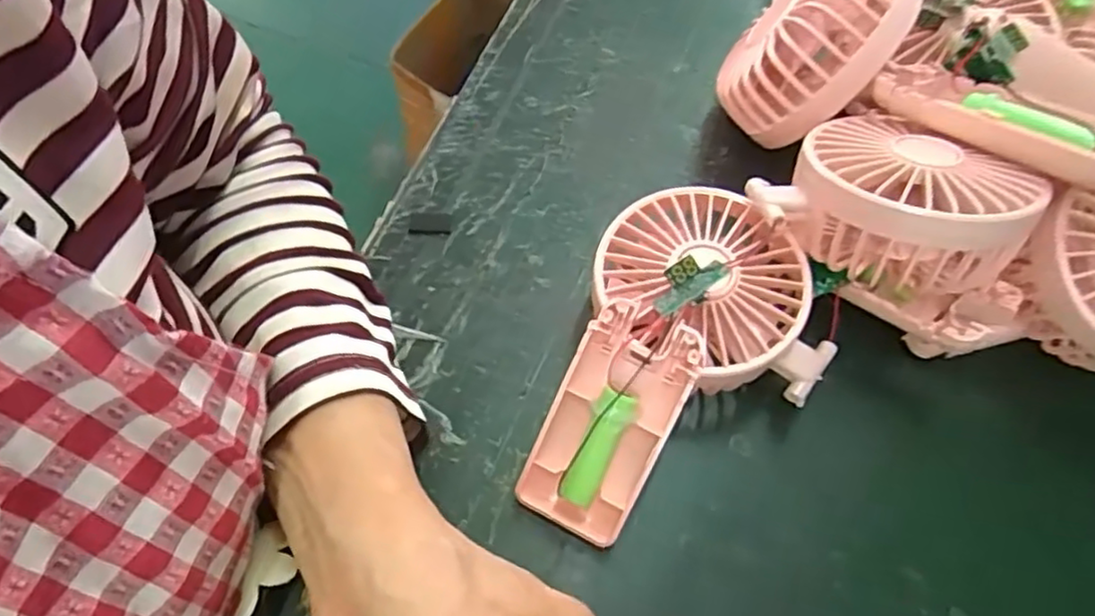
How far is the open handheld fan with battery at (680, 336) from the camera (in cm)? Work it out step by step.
Opposite edges: (723, 188), (599, 548)
True span ≈ 15.8 cm
Span in pixels = √((723 − 599)² + (548 − 188)²) = 381 px
Focal length ≈ 690 px
Distance = focal length × true span ÷ span in pixels = 690 × 15.8 ÷ 381 = 28.6 cm
